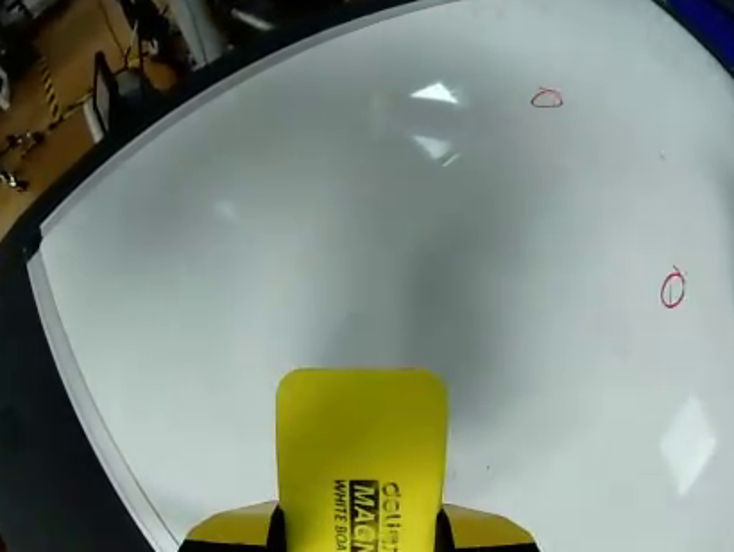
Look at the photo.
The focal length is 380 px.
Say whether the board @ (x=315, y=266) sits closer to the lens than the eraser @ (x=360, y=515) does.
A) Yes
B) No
B

